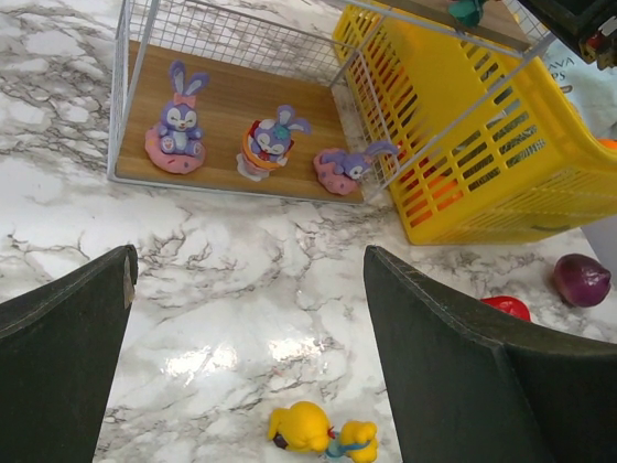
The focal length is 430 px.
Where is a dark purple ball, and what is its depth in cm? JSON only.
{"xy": [581, 279], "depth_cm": 58.9}
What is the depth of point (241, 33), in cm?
61.8
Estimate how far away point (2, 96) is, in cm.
41.1
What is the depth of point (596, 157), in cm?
33.5
